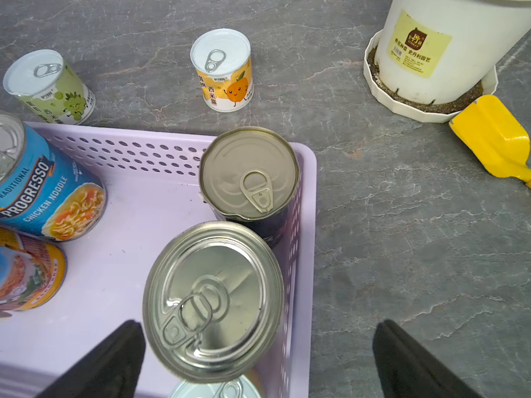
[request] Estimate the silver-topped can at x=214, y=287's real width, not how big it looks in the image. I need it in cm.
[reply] 8.6 cm
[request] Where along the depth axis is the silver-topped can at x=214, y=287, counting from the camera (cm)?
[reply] 15.3 cm
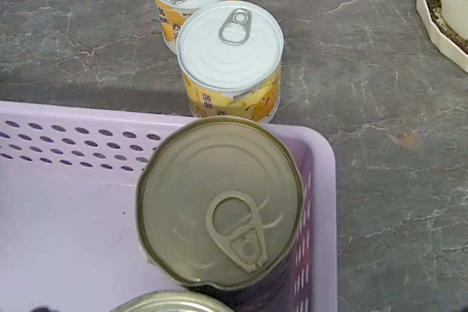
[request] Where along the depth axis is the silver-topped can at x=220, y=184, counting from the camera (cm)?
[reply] 18.1 cm
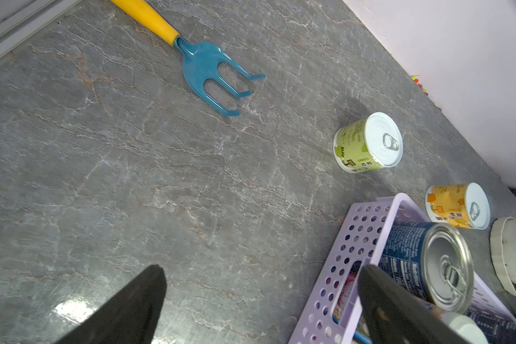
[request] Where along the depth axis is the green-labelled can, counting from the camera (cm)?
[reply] 27.5 cm
